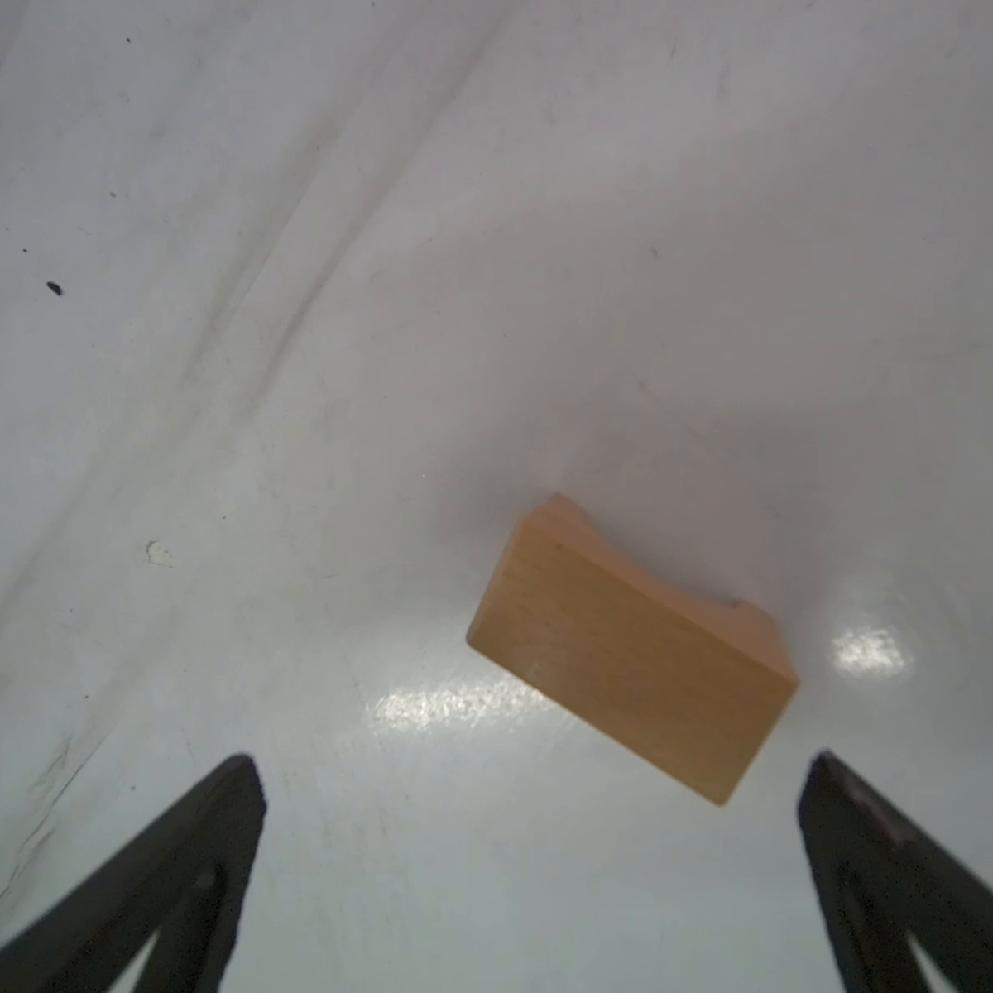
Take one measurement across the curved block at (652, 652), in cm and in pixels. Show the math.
Actual size ≈ 5.8 cm
Edges: (501, 558), (772, 728)
Apparent size = √((772 - 501)² + (728 - 558)²) = 320 px
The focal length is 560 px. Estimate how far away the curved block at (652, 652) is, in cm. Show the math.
Depth = focal length × actual size / apparent size = 560 × 5.8 / 320 = 10.2 cm
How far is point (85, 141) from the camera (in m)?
0.164
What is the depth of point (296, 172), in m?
0.147
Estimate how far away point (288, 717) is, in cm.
16.8
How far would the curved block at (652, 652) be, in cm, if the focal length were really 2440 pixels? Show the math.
Depth = focal length × actual size / apparent size = 2440 × 5.8 / 320 = 44.2 cm
